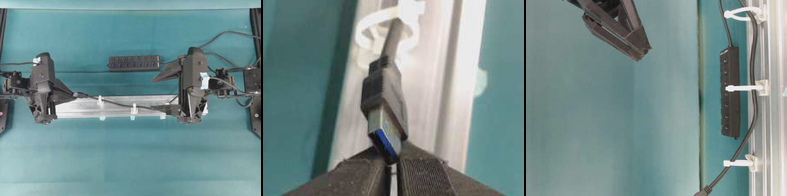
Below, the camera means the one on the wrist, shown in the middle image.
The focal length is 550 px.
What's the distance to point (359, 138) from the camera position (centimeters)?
24.2 centimeters

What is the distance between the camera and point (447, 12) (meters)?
0.268 meters

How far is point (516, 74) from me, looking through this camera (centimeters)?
28.7 centimeters

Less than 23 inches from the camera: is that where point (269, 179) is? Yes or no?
yes

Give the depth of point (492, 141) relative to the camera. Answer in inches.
10.9 inches

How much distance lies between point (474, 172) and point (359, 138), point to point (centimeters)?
6.5 centimeters

